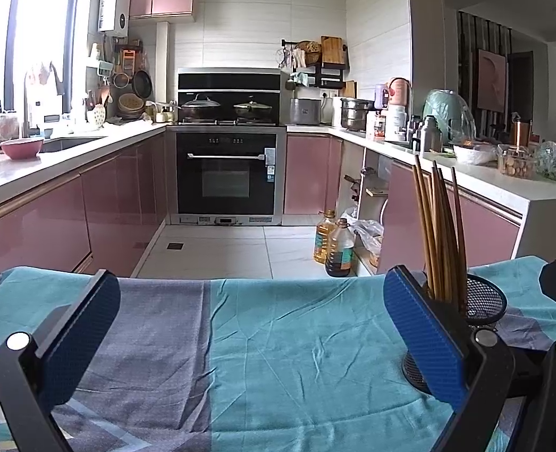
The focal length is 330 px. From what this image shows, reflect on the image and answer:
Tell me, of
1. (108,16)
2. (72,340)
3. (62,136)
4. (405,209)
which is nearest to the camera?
(72,340)

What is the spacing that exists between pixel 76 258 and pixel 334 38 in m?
2.68

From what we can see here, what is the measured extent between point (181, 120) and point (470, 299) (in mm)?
2498

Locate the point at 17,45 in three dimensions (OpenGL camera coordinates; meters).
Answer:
(-1.378, 0.903, -1.119)

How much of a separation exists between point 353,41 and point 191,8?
140.7cm

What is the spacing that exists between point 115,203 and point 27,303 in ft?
3.64

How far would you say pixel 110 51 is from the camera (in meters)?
2.05

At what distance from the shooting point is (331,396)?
270mm

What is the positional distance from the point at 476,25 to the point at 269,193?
305.3cm

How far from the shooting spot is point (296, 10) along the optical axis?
2.45 metres

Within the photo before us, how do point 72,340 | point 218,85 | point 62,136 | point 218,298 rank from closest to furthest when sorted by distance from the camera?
1. point 72,340
2. point 218,298
3. point 62,136
4. point 218,85

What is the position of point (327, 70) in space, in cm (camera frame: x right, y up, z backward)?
(45.9, 135.4, -264.9)

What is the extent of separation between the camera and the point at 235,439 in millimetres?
220

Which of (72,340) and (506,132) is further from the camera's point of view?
(506,132)

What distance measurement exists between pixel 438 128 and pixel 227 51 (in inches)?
78.87

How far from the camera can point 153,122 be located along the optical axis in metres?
2.35

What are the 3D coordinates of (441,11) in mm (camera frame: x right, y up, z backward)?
(1049, 1248, -1496)

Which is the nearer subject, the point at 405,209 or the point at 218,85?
the point at 405,209

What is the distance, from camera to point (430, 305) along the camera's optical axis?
0.300ft

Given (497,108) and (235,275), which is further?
(497,108)

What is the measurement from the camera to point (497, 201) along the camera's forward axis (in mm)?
722

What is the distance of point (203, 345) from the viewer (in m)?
0.32

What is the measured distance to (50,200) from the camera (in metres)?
0.76
